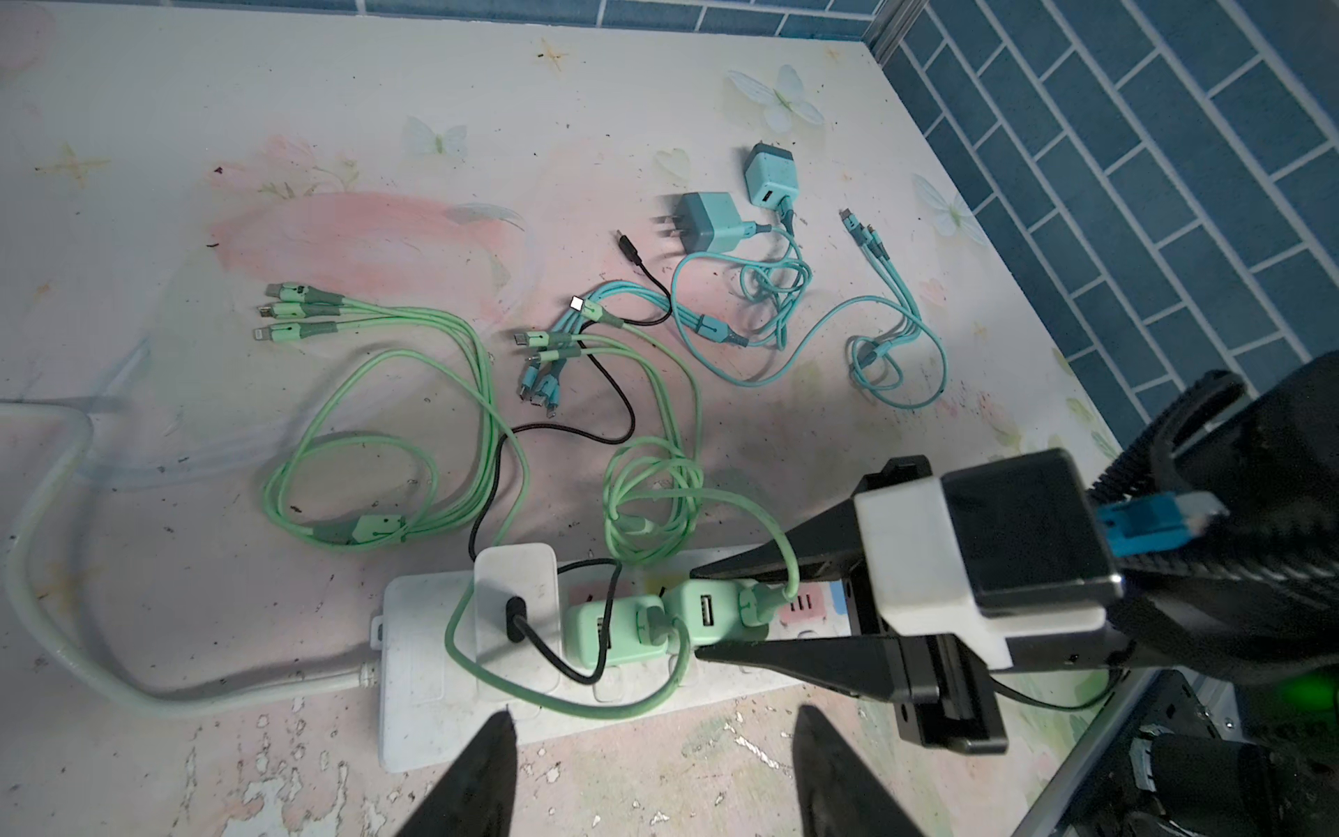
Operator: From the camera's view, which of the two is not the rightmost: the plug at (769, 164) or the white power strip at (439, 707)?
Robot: the white power strip
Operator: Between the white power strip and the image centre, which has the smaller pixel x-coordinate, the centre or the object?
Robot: the object
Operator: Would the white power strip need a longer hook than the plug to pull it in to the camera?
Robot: no
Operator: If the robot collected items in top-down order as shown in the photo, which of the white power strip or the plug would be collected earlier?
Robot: the plug
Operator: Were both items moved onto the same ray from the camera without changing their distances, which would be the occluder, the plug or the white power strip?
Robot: the white power strip
